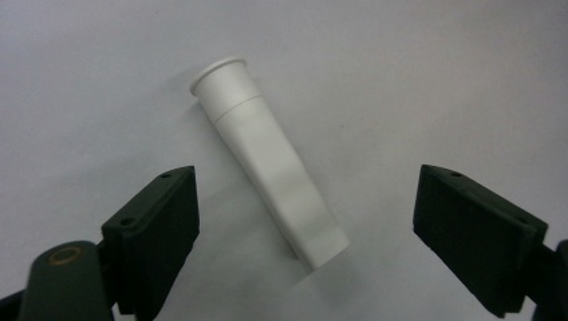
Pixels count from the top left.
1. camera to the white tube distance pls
11.2 centimeters
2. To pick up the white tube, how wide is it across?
2.1 centimeters
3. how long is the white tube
8.7 centimeters
